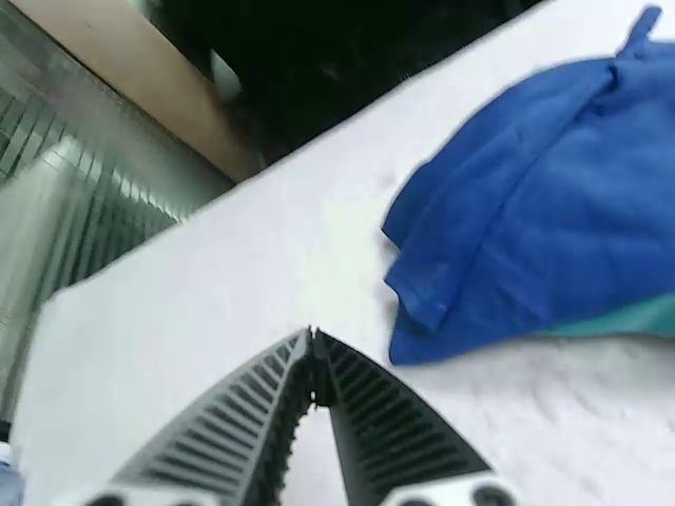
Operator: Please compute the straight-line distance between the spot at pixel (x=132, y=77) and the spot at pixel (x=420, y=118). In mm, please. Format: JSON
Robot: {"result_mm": 766}
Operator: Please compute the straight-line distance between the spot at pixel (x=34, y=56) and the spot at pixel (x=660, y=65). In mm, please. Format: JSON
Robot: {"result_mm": 961}
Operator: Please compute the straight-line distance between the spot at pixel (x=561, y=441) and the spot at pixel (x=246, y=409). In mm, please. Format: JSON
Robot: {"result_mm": 224}
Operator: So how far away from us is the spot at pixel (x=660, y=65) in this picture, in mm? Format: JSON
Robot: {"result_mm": 260}
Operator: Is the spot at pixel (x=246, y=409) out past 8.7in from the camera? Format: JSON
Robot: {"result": false}
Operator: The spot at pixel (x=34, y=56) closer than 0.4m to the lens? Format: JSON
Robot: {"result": false}
